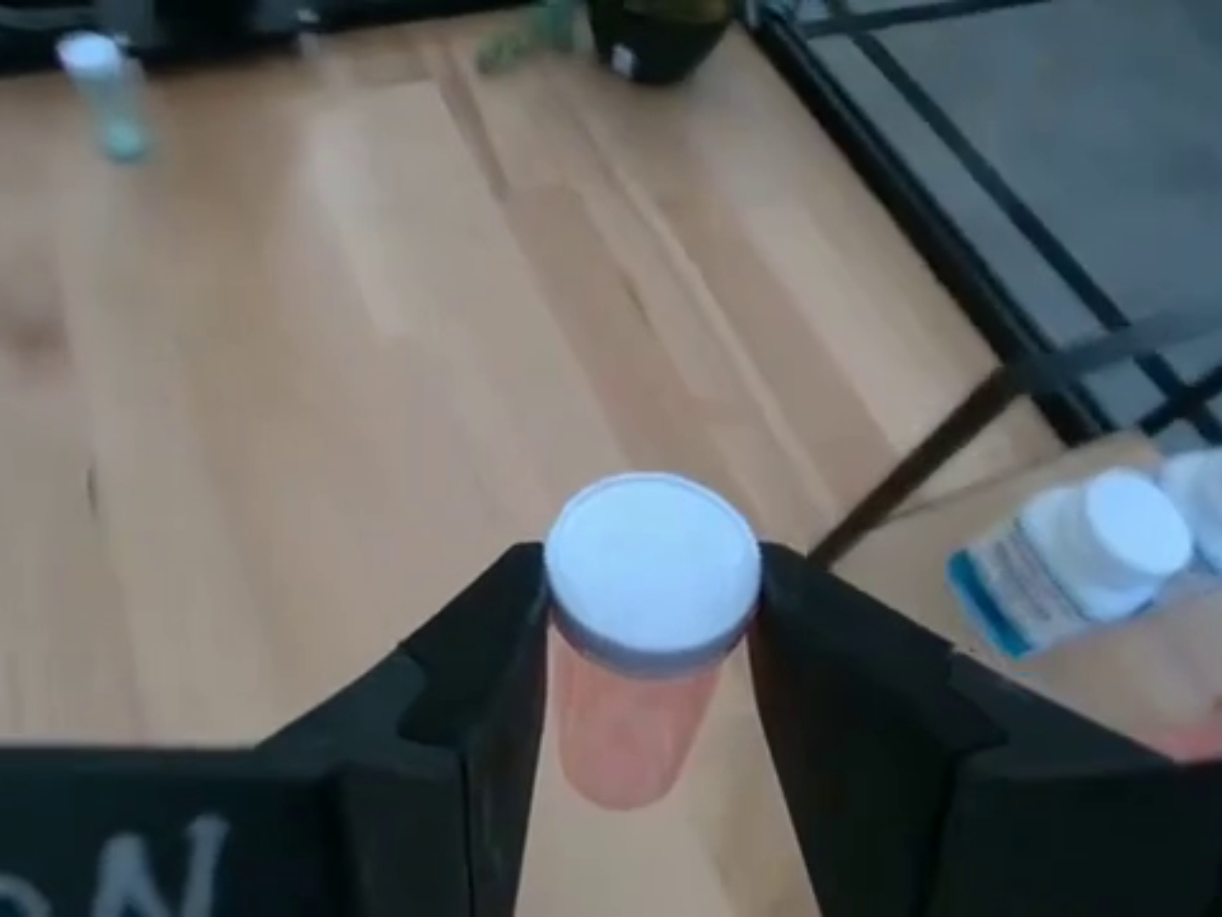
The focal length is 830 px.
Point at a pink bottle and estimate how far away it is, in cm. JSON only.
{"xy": [650, 543], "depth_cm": 10.2}
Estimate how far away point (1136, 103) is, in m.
2.175
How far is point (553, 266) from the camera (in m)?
0.472
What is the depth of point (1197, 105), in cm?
220.7
